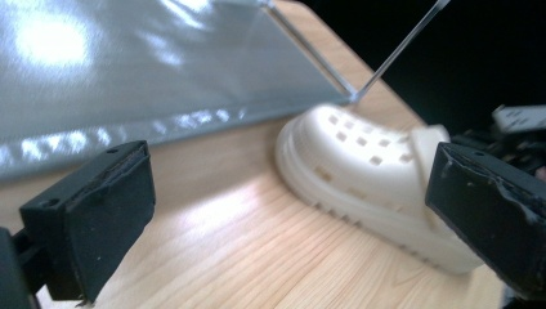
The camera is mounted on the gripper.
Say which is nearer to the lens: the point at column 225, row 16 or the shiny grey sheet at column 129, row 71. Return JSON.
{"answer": "shiny grey sheet at column 129, row 71"}
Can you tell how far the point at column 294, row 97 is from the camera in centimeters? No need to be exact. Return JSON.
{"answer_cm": 36}
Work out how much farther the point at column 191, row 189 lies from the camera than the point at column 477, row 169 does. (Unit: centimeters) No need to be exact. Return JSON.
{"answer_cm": 15}
